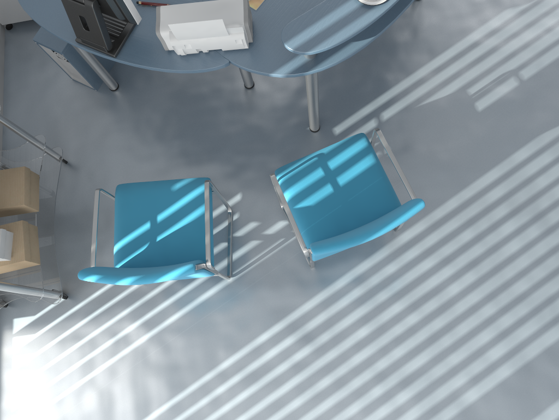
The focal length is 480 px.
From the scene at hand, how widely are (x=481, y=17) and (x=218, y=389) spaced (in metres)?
2.58

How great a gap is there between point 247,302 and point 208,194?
2.32 feet

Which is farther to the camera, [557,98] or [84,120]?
[84,120]

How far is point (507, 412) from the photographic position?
2324mm

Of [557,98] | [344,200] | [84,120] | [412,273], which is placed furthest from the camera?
[84,120]

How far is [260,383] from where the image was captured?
8.09 feet

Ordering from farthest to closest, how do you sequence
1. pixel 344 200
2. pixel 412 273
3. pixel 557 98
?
pixel 557 98, pixel 412 273, pixel 344 200

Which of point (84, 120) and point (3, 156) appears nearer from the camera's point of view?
point (3, 156)

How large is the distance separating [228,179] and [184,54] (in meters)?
0.86

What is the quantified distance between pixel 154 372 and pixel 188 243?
30.3 inches

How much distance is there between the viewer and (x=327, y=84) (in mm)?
2855

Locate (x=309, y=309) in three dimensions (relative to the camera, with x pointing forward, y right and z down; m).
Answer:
(2.54, 0.16, 0.52)

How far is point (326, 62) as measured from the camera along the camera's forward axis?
2.04 m

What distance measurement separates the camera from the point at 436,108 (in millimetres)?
2753

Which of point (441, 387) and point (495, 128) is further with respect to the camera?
point (495, 128)

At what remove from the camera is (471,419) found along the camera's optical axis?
2.33 m

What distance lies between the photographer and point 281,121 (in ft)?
9.26

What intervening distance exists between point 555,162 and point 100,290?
2.57 metres

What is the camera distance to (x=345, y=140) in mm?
2342

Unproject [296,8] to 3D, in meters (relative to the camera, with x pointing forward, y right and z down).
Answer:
(2.13, 0.08, -0.88)

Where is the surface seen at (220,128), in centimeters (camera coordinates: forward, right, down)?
(285, -35, -48)

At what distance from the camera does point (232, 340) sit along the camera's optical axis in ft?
8.31

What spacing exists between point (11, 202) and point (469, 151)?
7.89ft
